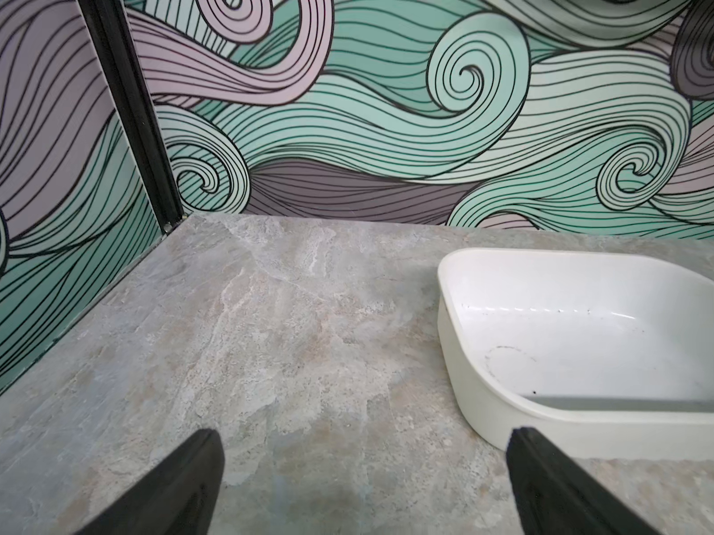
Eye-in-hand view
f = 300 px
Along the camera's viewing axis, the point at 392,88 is 40.7 cm out.
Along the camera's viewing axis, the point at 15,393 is 23.6 cm out.
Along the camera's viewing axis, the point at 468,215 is 48.9 cm out.
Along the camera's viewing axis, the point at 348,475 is 18.9 cm out.
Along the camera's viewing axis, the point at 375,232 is 43.8 cm out.
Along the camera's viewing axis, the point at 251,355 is 26.5 cm out.
